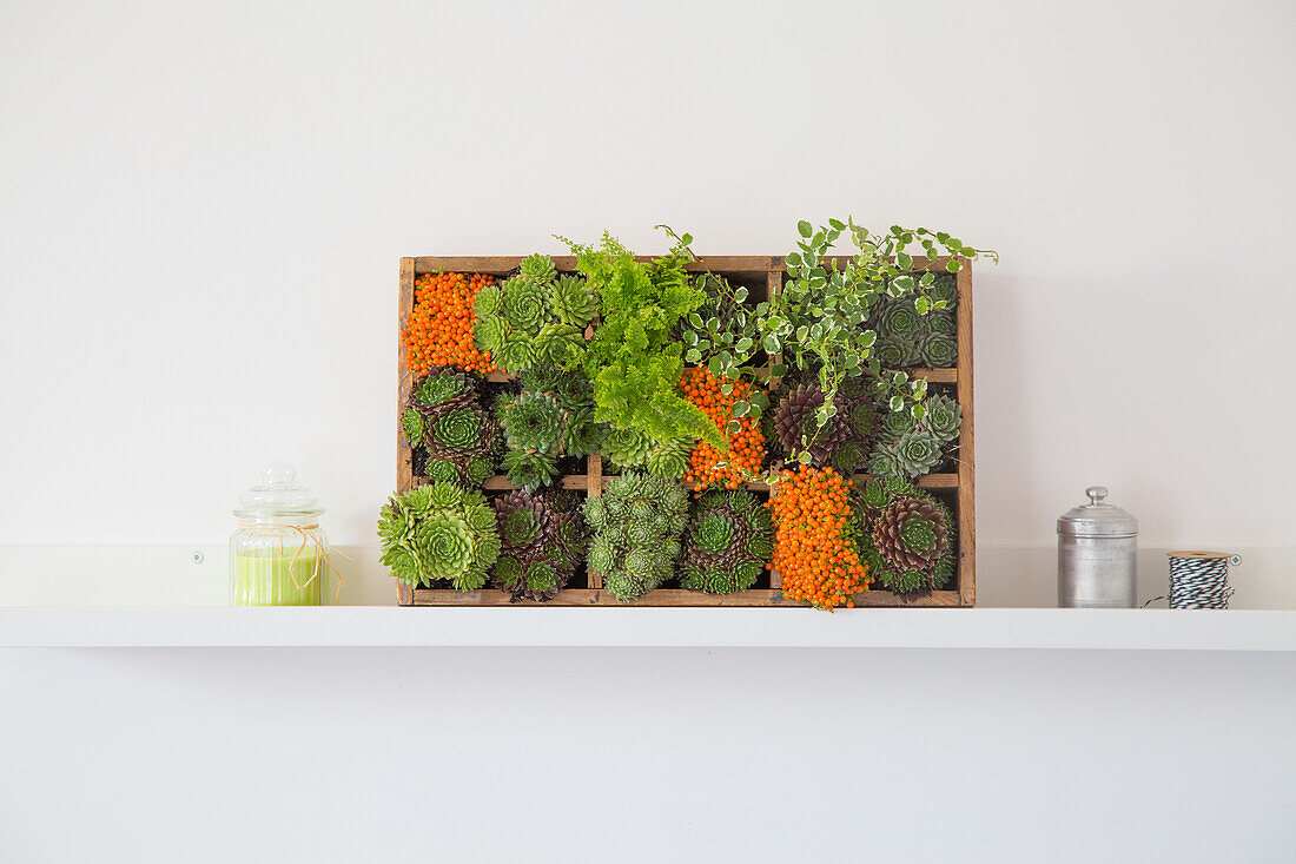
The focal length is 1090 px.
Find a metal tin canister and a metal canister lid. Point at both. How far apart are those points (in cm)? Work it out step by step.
Metal tin canister: at (1097, 555), depth ≈ 86.7 cm
Metal canister lid: at (1097, 518), depth ≈ 87.1 cm
Offset across the image ≈ 3.0 cm
Depth offset = 87.1 - 86.7 = 0.4 cm
Total distance = √(offset across the image² + depth offset²) = √(3.0² + 0.4²) = 3.0 cm
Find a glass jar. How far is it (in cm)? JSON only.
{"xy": [277, 543], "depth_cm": 89.1}
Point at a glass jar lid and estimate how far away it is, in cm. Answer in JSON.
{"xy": [277, 495], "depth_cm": 90.7}
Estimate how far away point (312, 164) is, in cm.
96.0
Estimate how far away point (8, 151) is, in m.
0.96
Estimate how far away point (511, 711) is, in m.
0.95
